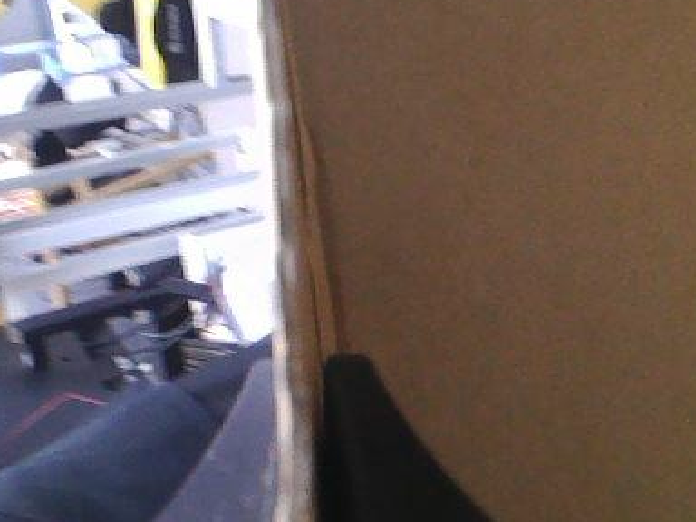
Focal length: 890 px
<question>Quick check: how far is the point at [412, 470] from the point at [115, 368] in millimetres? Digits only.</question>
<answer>1307</answer>
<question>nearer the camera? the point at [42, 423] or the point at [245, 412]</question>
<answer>point at [245, 412]</answer>
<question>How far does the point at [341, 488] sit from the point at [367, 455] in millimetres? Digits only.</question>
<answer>5</answer>
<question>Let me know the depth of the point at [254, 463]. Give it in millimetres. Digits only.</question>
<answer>90</answer>
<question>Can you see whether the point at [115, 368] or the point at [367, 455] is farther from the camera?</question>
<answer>point at [115, 368]</answer>
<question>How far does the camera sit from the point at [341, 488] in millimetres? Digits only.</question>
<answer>93</answer>
